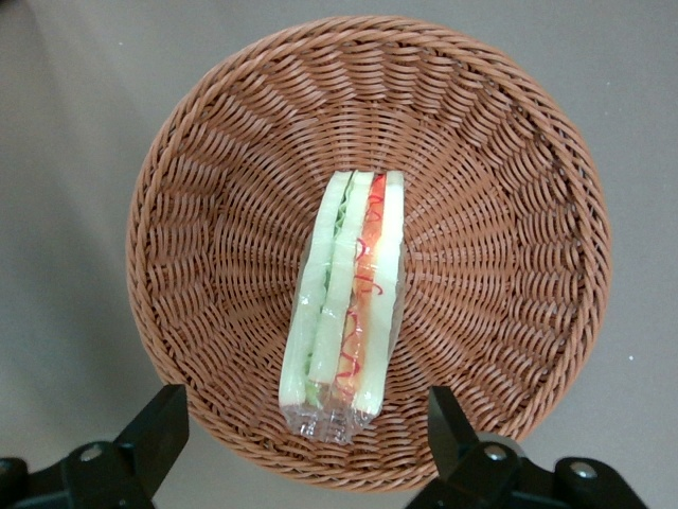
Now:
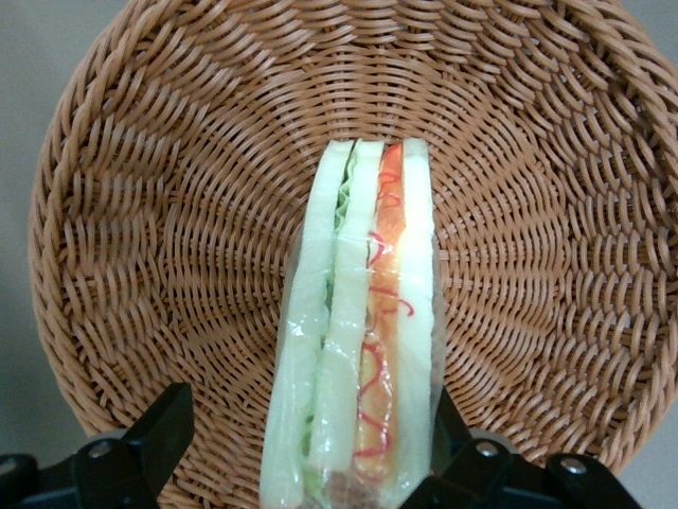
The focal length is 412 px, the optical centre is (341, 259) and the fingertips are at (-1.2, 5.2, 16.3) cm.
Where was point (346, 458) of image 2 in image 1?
[331, 376]
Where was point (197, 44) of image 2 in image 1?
[243, 104]
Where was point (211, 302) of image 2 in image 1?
[246, 287]
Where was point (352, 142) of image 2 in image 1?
[350, 173]
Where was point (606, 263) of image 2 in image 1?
[542, 265]
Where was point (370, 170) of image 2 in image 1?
[362, 194]
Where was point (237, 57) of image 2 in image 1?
[270, 111]
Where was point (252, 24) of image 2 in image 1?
[281, 90]
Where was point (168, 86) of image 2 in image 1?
[222, 132]
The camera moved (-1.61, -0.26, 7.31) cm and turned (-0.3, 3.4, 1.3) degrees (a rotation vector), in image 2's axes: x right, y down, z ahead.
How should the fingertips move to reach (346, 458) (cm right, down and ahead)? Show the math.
Match in image 1: (331, 376)
Lens distortion: small
With the camera's turn undone = (331, 376) rotated by (0.3, -3.4, -1.3) degrees = (309, 374)
Shift in y = 374 − 458 = -84 px
Pixels from centre = 374 − 259 = 115 px
Depth = (focal length × move down − pixels from centre × move ahead) / shift = (412 × (-0.26) − 115 × 7.31) / (-84) = (-107.12 − 840.65) / (-84) = -947.77 / (-84) = 11.3 cm
Right of the camera = (x − centre x) × depth / focal length = (346 − 341) × 11.3 / 412 = 0.1 cm
Down from the camera = (y − centre y) × depth / focal length = (458 − 259) × 11.3 / 412 = 5.5 cm
From the fingertips = (right, down, depth) − fingertips = (0.1, 5.5, 11.3) − (-1.2, 5.2, 16.3) = (1.3, 0.3, -5.0) cm
Is that point where the fingertips would close? no
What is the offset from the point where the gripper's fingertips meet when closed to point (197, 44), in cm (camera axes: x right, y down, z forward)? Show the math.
Match in image 1: (243, 104)
Lens distortion: small
With the camera's turn undone = (243, 104) rotated by (0.3, -3.4, -1.3) degrees = (213, 102)
Shift in y = 102 − 44 = 58 px
Pixels from centre = 102 − 259 = -157 px
Depth = (focal length × move down − pixels from centre × move ahead) / shift = (412 × (-0.26) − (-157) × 7.31) / 58 = (-107.12 − (-1147.67)) / 58 = 1040.55 / 58 = 17.9 cm
Right of the camera ≈ -6.3 cm
Down from the camera ≈ -9.5 cm
From the fingertips = (right, down, depth) − fingertips = (-6.3, -9.5, 17.9) − (-1.2, 5.2, 16.3) = (-5.1, -14.7, 1.6) cm
Is that point where the fingertips would close? no
